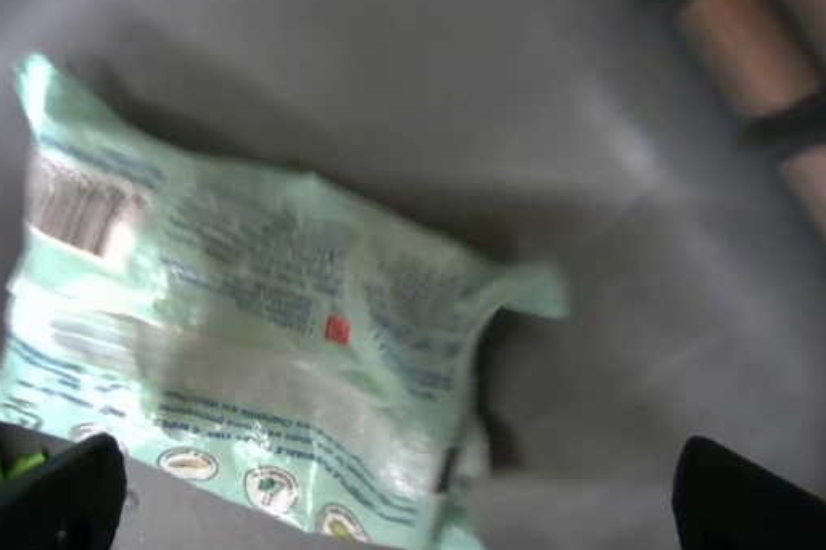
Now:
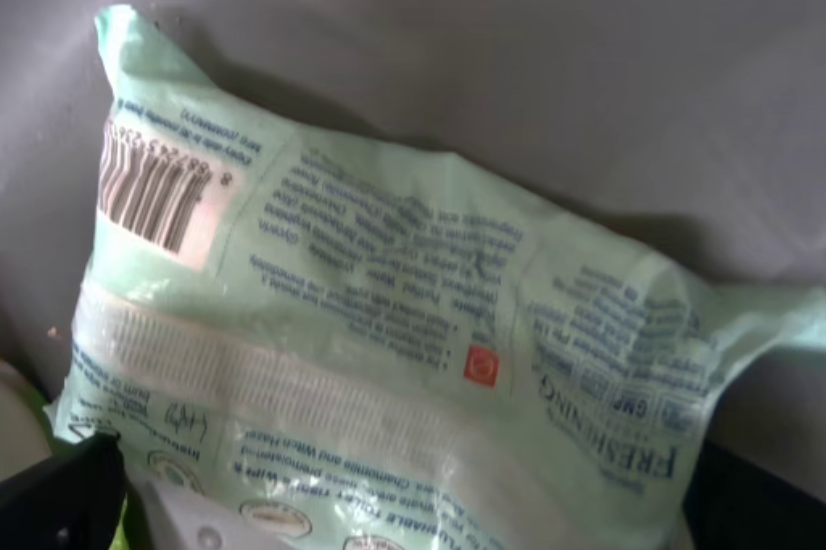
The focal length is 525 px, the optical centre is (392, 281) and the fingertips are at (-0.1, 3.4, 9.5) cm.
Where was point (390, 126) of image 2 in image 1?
[268, 149]
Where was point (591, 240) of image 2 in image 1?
[410, 236]
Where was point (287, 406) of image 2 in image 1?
[194, 370]
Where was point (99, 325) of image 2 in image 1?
[37, 317]
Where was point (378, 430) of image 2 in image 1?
[265, 383]
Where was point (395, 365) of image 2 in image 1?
[274, 333]
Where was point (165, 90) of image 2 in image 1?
[83, 130]
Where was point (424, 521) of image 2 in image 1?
[304, 451]
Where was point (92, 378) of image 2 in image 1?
[31, 361]
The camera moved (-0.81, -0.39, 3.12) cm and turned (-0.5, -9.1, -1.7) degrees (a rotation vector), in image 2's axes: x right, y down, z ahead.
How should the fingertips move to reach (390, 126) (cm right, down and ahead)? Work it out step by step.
In image 1: (268, 149)
Lens distortion: small
Without the rotation = (268, 149) rotated by (0.5, 9.1, 1.7) degrees = (357, 145)
Disparity in x = 357 − 390 = -33 px
Pixels from centre = 357 − 392 = -35 px
Depth = (focal length × move right − pixels from centre × move ahead) / disparity = (525 × (-0.81) − (-35) × 3.12) / (-33) = (-425.25 − (-109.2)) / (-33) = -316.05 / (-33) = 9.6 cm
Right of the camera = (x − centre x) × depth / focal length = (390 − 392) × 9.6 / 525 = 0.0 cm
Down from the camera = (y − centre y) × depth / focal length = (126 − 281) × 9.6 / 525 = -2.8 cm
Offset = (right, down, depth) − fingertips = (0.0, -2.8, 9.6) − (-0.1, 3.4, 9.5) = (0.1, -6.2, 0.1) cm
Between the fingers? no
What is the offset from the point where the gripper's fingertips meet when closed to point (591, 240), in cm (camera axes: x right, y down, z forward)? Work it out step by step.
In image 1: (410, 236)
Lens distortion: small
Without the rotation = (410, 236) rotated by (0.5, 9.1, 1.7) degrees = (496, 232)
Disparity in x = 496 − 591 = -95 px
Pixels from centre = 496 − 392 = 104 px
Depth = (focal length × move right − pixels from centre × move ahead) / disparity = (525 × (-0.81) − 104 × 3.12) / (-95) = (-425.25 − 324.48) / (-95) = -749.73 / (-95) = 7.9 cm
Right of the camera = (x − centre x) × depth / focal length = (591 − 392) × 7.9 / 525 = 3.0 cm
Down from the camera = (y − centre y) × depth / focal length = (240 − 281) × 7.9 / 525 = -0.6 cm
Offset = (right, down, depth) − fingertips = (3.0, -0.6, 7.9) − (-0.1, 3.4, 9.5) = (3.1, -4.0, -1.6) cm
Between the fingers? no
